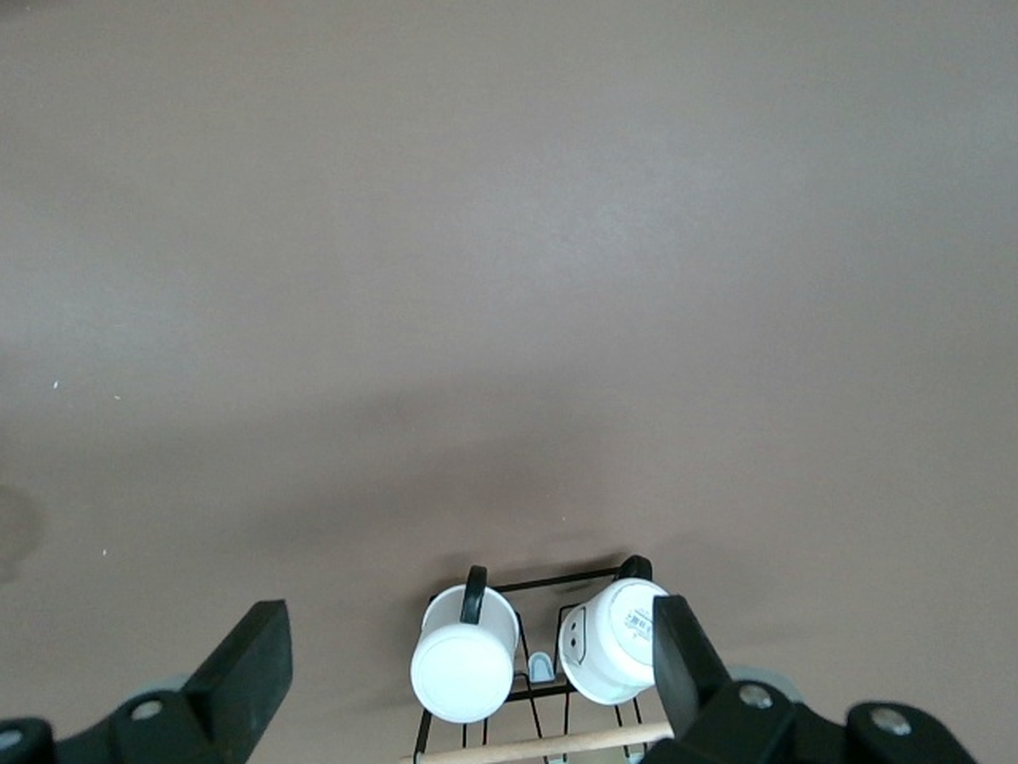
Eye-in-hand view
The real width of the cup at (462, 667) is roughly 8 centimeters.
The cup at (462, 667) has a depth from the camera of 52 centimeters.
